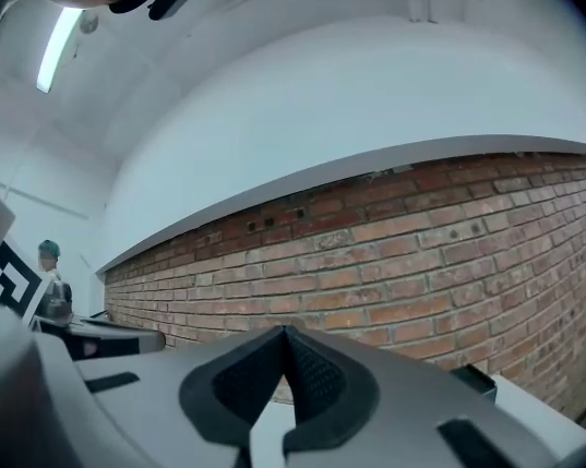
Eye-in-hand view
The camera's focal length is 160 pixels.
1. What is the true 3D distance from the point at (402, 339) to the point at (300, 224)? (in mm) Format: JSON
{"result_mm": 463}
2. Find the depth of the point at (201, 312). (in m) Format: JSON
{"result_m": 0.596}
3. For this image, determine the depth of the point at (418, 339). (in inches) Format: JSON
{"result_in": 13.1}
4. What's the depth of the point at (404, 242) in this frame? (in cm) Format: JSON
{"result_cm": 42.7}
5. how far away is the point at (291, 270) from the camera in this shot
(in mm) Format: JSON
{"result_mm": 520}
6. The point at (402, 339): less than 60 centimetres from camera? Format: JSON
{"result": true}
